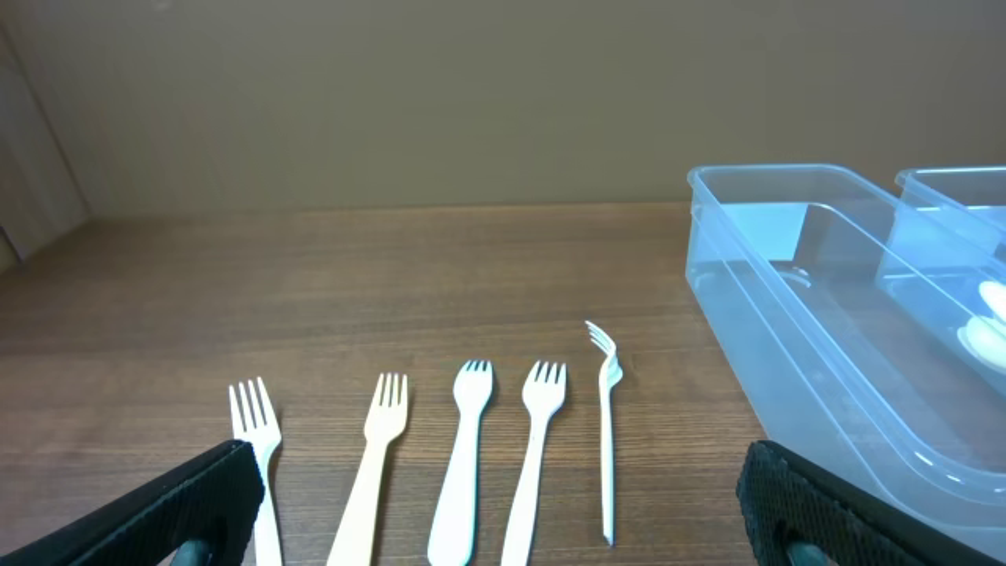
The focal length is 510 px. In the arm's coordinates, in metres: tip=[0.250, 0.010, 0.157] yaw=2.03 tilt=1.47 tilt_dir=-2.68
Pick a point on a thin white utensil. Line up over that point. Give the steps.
Thin white utensil: pixel (451, 535)
Where the gripper would land: below the picture
Gap right in the picture ≈ -0.031 m
Gap up in the picture ≈ 0.090 m
Picture right, in the arm's axes = (cos(yaw), sin(yaw)) = (cos(2.03), sin(2.03)) = (-0.443, 0.896)
Picture up, in the arm's axes = (-sin(yaw), cos(yaw)) = (-0.896, -0.443)
Move = gap right × picture right + gap up × picture up = -0.031 × (-0.443, 0.896) + 0.090 × (-0.896, -0.443) = (-0.067, -0.068) m
Goal = tip + move = (0.250, 0.010) + (-0.067, -0.068) = (0.183, -0.058) m
Length of the move = √((-0.067)² + (-0.068)²) = 0.095 m
Already lined up (within 0.02 m)? 0.095 ≥ 0.02, so no
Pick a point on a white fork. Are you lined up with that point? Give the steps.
White fork: pixel (253, 411)
Where the gripper would land: below the picture
Gap right in the picture ≈ -0.175 m
Gap up in the picture ≈ 0.183 m
Picture right, in the arm's axes = (cos(yaw), sin(yaw)) = (cos(2.03), sin(2.03)) = (-0.443, 0.896)
Picture up, in the arm's axes = (-sin(yaw), cos(yaw)) = (-0.896, -0.443)
Move = gap right × picture right + gap up × picture up = -0.175 × (-0.443, 0.896) + 0.183 × (-0.896, -0.443) = (-0.086, -0.238) m
Goal = tip + move = (0.250, 0.010) + (-0.086, -0.238) = (0.164, -0.228) m
Length of the move = √((-0.086)² + (-0.238)²) = 0.253 m
Lined up (within 0.02 m)? 0.253 ≥ 0.02, so no
